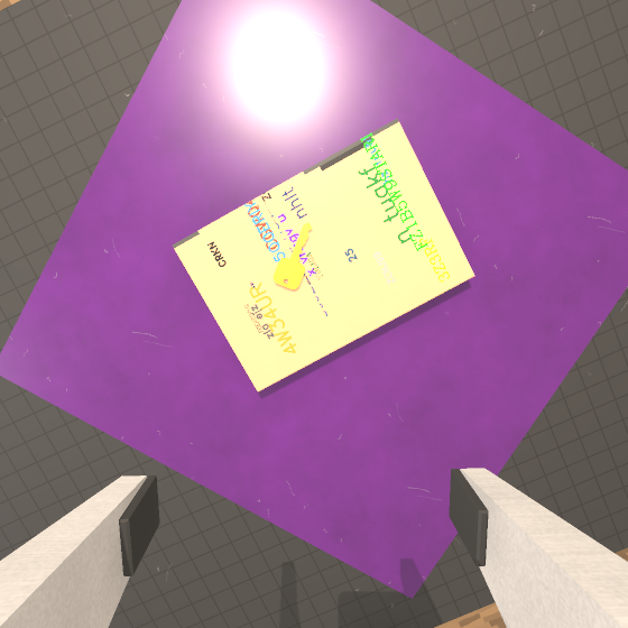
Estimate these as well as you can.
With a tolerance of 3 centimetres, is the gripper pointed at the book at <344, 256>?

nope

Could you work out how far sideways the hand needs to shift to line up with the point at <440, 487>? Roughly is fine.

right: 13 centimetres

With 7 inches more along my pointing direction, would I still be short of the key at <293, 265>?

yep

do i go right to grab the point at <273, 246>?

nope

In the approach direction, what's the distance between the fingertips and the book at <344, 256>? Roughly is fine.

approximately 26 centimetres

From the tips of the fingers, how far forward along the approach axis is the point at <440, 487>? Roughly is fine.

approximately 28 centimetres

